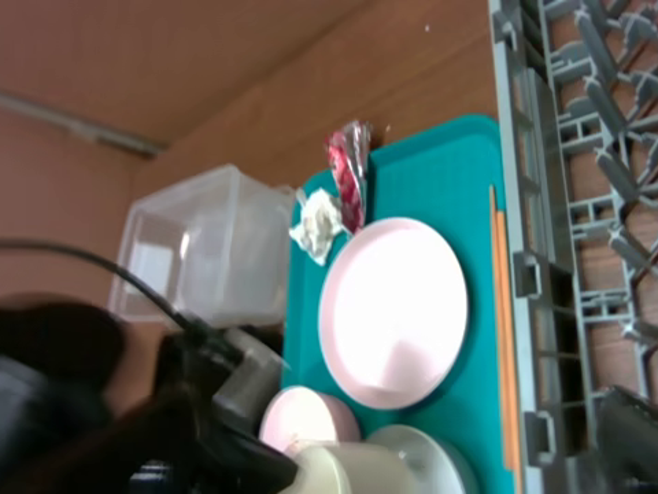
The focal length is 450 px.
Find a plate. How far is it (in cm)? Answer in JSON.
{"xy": [394, 302], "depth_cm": 45.7}
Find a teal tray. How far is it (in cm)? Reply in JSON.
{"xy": [433, 172], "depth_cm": 46.4}
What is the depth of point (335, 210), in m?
0.512
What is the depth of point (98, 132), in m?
0.972
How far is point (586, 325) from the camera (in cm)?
32.4
